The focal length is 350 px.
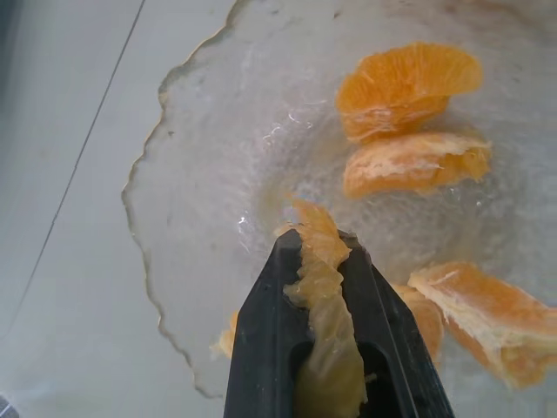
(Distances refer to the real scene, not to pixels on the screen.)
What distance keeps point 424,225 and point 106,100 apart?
0.680 feet

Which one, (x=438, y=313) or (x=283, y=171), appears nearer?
(x=438, y=313)

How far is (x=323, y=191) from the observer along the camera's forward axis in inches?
7.06

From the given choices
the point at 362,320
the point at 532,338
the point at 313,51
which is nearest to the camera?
the point at 362,320

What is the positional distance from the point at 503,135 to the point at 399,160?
2.25 inches

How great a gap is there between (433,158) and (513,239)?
0.064 m

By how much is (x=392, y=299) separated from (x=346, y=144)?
116 mm

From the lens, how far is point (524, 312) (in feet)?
0.402

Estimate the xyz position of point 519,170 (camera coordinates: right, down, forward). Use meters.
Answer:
(0.108, -0.018, 0.151)

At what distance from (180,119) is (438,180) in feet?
0.469

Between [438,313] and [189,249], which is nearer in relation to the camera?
[438,313]

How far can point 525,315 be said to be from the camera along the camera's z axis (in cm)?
12.2

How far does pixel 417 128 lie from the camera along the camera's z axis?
142 millimetres

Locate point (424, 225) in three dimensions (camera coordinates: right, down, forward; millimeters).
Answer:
(70, 7, 163)

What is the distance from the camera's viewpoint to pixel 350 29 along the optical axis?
0.168m

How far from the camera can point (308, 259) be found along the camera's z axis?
74mm

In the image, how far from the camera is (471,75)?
0.128m

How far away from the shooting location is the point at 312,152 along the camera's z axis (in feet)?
0.593

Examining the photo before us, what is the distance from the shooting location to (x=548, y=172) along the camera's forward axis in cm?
14.8

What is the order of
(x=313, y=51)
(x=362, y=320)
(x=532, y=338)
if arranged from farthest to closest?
(x=313, y=51) → (x=532, y=338) → (x=362, y=320)

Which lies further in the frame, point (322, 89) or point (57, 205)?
point (57, 205)

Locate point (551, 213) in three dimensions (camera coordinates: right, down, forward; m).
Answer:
(0.121, 0.002, 0.149)

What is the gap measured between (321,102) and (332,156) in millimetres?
28
